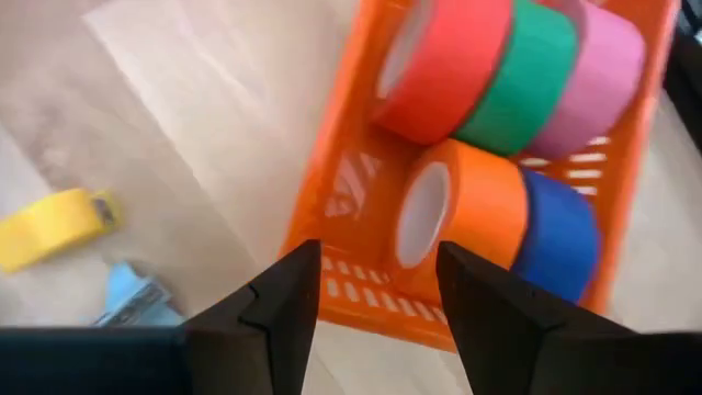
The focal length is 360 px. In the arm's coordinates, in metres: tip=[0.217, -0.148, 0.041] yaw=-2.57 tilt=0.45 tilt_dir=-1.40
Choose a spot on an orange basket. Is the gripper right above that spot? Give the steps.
Orange basket: pixel (349, 198)
Going straight down, the gripper lands at: (350, 243)
Offset right in the image ≈ 0.000 m
Offset up in the image ≈ 0.020 m
Image right, in the arm's axes = (cos(yaw), sin(yaw)) = (cos(-2.57), sin(-2.57)) = (-0.841, -0.541)
Image up, in the arm's axes = (-sin(yaw), cos(yaw)) = (0.541, -0.841)
Move = offset right × image right + offset up × image up = 0.000 × (-0.841, -0.541) + 0.020 × (0.541, -0.841) = (0.011, -0.017) m
New position = tip + move = (0.217, -0.148) + (0.011, -0.017) = (0.228, -0.165) m
Length of the move = √(0.011² + (-0.017)²) = 0.02025 m
Lined up (within 0.02 m)? 0.02025 ≥ 0.02, so no
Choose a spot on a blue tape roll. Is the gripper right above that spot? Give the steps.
Blue tape roll: pixel (559, 251)
Going straight down, the gripper lands at: (350, 243)
Offset right in the image ≈ 0.059 m
Offset up in the image ≈ 0.001 m
Image right, in the arm's axes = (cos(yaw), sin(yaw)) = (cos(-2.57), sin(-2.57)) = (-0.841, -0.541)
Image up, in the arm's axes = (-sin(yaw), cos(yaw)) = (0.541, -0.841)
Move = offset right × image right + offset up × image up = 0.059 × (-0.841, -0.541) + 0.001 × (0.541, -0.841) = (-0.049, -0.033) m
New position = tip + move = (0.217, -0.148) + (-0.049, -0.033) = (0.168, -0.181) m
Length of the move = √((-0.049)² + (-0.033)²) = 0.059 m
Lined up (within 0.02 m)? 0.059 ≥ 0.02, so no
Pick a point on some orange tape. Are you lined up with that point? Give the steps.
Orange tape: pixel (464, 203)
Going straight down, the gripper lands at: (350, 243)
Offset right in the image ≈ 0.027 m
Offset up in the image ≈ 0.016 m
Image right, in the arm's axes = (cos(yaw), sin(yaw)) = (cos(-2.57), sin(-2.57)) = (-0.841, -0.541)
Image up, in the arm's axes = (-sin(yaw), cos(yaw)) = (0.541, -0.841)
Move = offset right × image right + offset up × image up = 0.027 × (-0.841, -0.541) + 0.016 × (0.541, -0.841) = (-0.014, -0.028) m
New position = tip + move = (0.217, -0.148) + (-0.014, -0.028) = (0.203, -0.176) m
Length of the move = √((-0.014)² + (-0.028)²) = 0.031 m
Lined up (within 0.02 m)? 0.031 ≥ 0.02, so no
